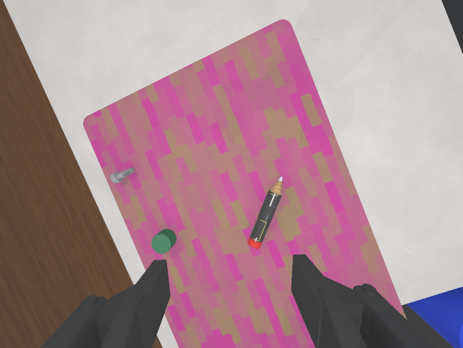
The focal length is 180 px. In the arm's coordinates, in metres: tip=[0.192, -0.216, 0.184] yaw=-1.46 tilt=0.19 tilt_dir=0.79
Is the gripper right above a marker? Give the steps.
Marker: pixel (265, 215)
Going straight down, the gripper lands at: (242, 204)
Error right in the image ≈ 0.030 m
Error up in the image ≈ -0.010 m
Image right, in the arm's axes = (cos(yaw), sin(yaw)) = (cos(-1.46), sin(-1.46)) = (0.111, -0.994)
Image up, in the arm's axes = (-sin(yaw), cos(yaw)) = (0.994, 0.111)
Move = error right × image right + error up × image up = 0.030 × (0.111, -0.994) + (-0.010) × (0.994, 0.111) = (-0.007, -0.031) m
Goal = tip + move = (0.192, -0.216) + (-0.007, -0.031) = (0.185, -0.247) m
Distance to move = √((-0.007)² + (-0.031)²) = 0.032 m
Lined up (within 0.02 m)? 0.032 ≥ 0.02, so no
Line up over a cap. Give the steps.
Cap: pixel (163, 241)
Going straight down, the gripper lands at: (242, 204)
Error right in the image ≈ -0.108 m
Error up in the image ≈ -0.044 m
Image right, in the arm's axes = (cos(yaw), sin(yaw)) = (cos(-1.46), sin(-1.46)) = (0.111, -0.994)
Image up, in the arm's axes = (-sin(yaw), cos(yaw)) = (0.994, 0.111)
Move = error right × image right + error up × image up = -0.108 × (0.111, -0.994) + (-0.044) × (0.994, 0.111) = (-0.056, 0.102) m
Goal = tip + move = (0.192, -0.216) + (-0.056, 0.102) = (0.136, -0.114) m
Distance to move = √((-0.056)² + 0.102²) = 0.116 m
Already lined up (within 0.02 m)? 0.116 ≥ 0.02, so no
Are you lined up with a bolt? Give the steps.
Bolt: pixel (119, 177)
Going straight down, the gripper lands at: (242, 204)
Error right in the image ≈ -0.171 m
Error up in the image ≈ 0.043 m
Image right, in the arm's axes = (cos(yaw), sin(yaw)) = (cos(-1.46), sin(-1.46)) = (0.111, -0.994)
Image up, in the arm's axes = (-sin(yaw), cos(yaw)) = (0.994, 0.111)
Move = error right × image right + error up × image up = -0.171 × (0.111, -0.994) + 0.043 × (0.994, 0.111) = (0.024, 0.175) m
Goal = tip + move = (0.192, -0.216) + (0.024, 0.175) = (0.216, -0.041) m
Distance to move = √(0.024² + 0.175²) = 0.177 m
Lined up (within 0.02 m)? 0.177 ≥ 0.02, so no
